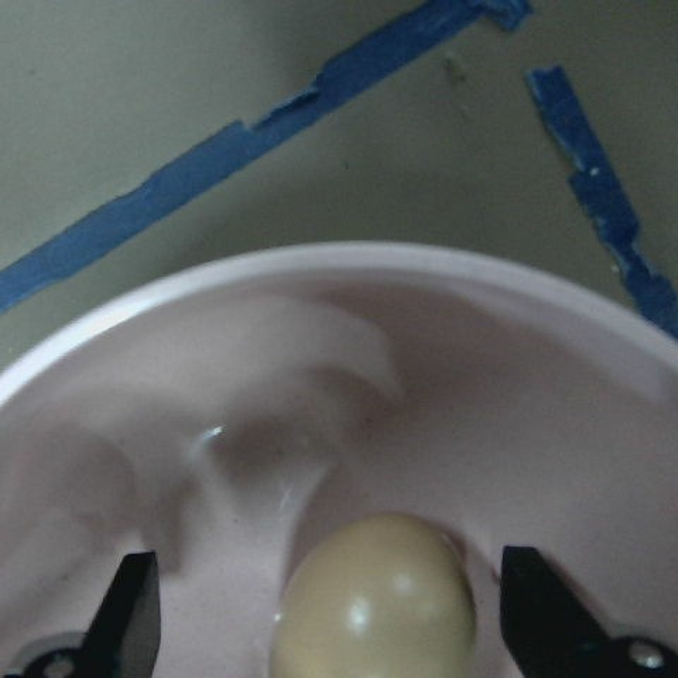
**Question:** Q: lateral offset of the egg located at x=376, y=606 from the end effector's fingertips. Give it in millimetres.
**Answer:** Best guess: 10 millimetres to the right.

